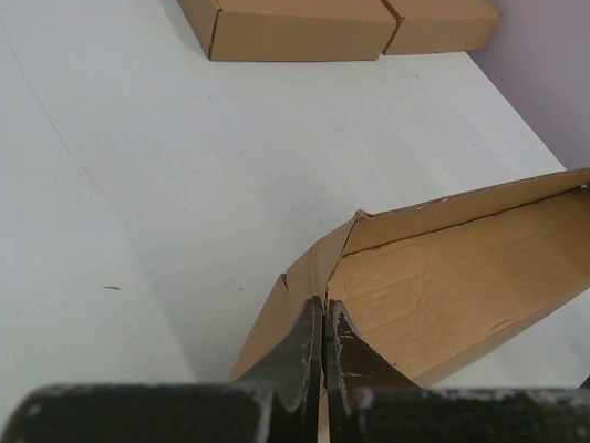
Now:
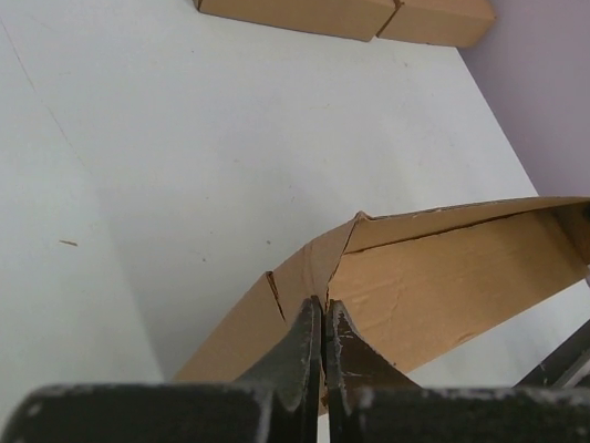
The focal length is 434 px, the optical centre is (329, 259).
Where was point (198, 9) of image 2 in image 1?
[210, 58]
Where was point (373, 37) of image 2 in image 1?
[380, 55]
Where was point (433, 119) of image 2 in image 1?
[452, 123]
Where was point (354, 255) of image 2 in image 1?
[370, 252]
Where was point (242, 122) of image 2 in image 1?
[262, 154]
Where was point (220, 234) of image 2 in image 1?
[253, 262]
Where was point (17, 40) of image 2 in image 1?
[52, 113]
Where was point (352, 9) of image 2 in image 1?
[354, 32]
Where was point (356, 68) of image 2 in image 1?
[367, 86]
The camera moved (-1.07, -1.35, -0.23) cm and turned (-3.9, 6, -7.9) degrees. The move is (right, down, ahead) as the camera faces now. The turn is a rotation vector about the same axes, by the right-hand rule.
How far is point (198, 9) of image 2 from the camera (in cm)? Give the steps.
In image 1: (210, 58)
Lens distortion: small
Corrected for the turn = (210, 58) rotated by (3.9, -6, 7.9) degrees = (188, -5)
Parallax in y = -5 - 9 = -14 px
Pixels from centre = -5 - 259 = -264 px
Depth = (focal length * move down - pixels from centre * move ahead) / parallax = (434 * (-1.35) - (-264) * (-0.23)) / (-14) = (-585.9 - 60.72) / (-14) = -646.62 / (-14) = 46.2 cm
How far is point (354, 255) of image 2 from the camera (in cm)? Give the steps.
In image 1: (370, 252)
Lens distortion: small
Corrected for the turn = (370, 252) rotated by (3.9, -6, 7.9) degrees = (327, 225)
Parallax in y = 225 - 255 = -30 px
Pixels from centre = 225 - 259 = -34 px
Depth = (focal length * move down - pixels from centre * move ahead) / parallax = (434 * (-1.35) - (-34) * (-0.23)) / (-30) = (-585.9 - 7.82) / (-30) = -593.72 / (-30) = 19.8 cm
